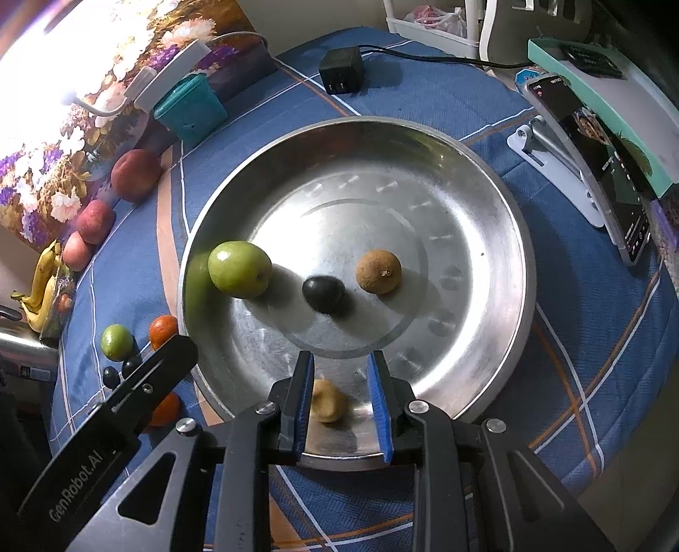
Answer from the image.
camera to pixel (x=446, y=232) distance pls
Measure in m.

0.159 metres, roughly.

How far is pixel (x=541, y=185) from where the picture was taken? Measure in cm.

Its depth is about 14.9 centimetres.

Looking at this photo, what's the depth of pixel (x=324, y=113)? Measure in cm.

Pixel (x=324, y=113) sits about 22.3 centimetres away.

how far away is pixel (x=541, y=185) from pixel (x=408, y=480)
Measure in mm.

Straight line: 235 millimetres.

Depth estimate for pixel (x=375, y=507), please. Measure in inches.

Estimated at 4.8 inches.

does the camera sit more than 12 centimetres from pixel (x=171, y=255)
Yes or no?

Yes

